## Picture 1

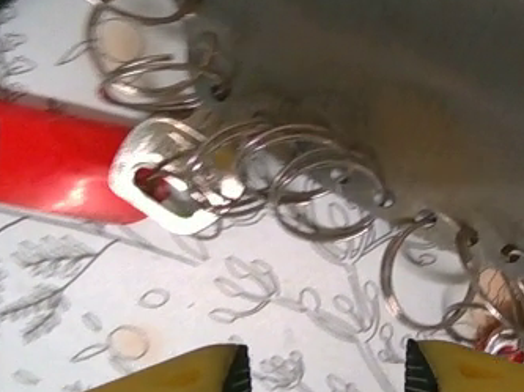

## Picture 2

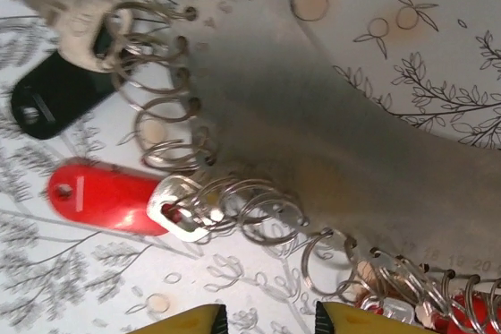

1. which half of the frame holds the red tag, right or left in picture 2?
Left
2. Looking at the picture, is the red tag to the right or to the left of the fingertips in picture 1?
Left
